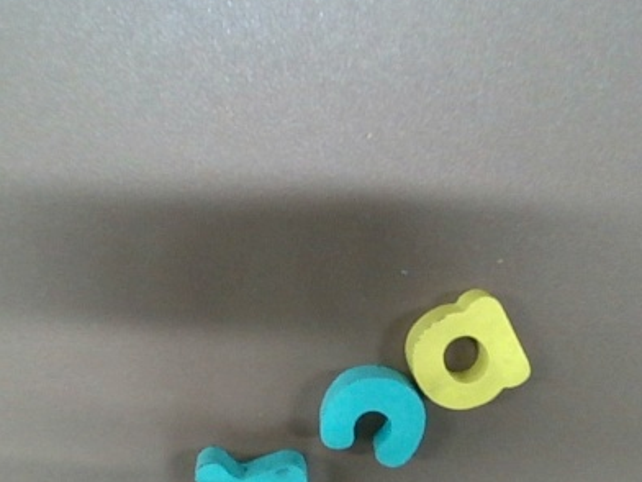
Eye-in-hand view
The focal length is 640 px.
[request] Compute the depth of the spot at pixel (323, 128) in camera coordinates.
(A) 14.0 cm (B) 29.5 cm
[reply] (A) 14.0 cm
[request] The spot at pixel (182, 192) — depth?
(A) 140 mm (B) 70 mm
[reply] (A) 140 mm
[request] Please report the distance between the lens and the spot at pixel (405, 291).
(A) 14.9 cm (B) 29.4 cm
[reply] (A) 14.9 cm
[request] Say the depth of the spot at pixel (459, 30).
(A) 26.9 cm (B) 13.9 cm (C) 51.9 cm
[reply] (B) 13.9 cm
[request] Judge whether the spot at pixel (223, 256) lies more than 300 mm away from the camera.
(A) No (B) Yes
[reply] (A) No
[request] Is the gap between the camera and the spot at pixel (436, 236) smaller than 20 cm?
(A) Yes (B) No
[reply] (A) Yes
